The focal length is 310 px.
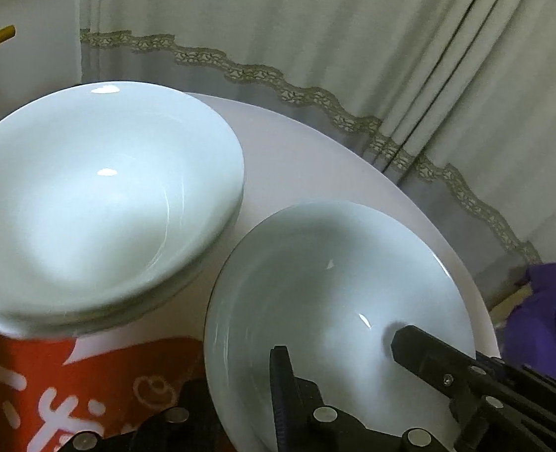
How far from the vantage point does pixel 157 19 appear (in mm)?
901

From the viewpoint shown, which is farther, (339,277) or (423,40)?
(423,40)

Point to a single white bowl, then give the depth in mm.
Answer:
(326, 288), 168 mm

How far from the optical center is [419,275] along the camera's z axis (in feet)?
0.534

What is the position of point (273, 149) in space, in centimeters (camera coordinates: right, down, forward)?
(-0.3, -7.3, 30.2)

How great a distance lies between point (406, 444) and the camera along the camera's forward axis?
0.066 metres

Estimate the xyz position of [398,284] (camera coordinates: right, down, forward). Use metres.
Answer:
(0.067, 0.030, 0.166)

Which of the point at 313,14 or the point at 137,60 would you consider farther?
the point at 137,60

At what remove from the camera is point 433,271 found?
0.527 ft

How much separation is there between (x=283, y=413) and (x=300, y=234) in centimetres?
8.7

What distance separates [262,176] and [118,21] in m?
1.153

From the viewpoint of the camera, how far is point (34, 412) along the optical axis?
0.364 ft

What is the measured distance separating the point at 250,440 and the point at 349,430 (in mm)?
37

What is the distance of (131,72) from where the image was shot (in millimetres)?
1106

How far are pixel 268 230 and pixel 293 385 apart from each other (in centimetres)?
6.8

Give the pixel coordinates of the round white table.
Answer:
[321, 154]

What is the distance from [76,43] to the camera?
1.098 m

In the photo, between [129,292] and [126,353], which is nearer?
[129,292]

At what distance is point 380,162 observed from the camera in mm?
922
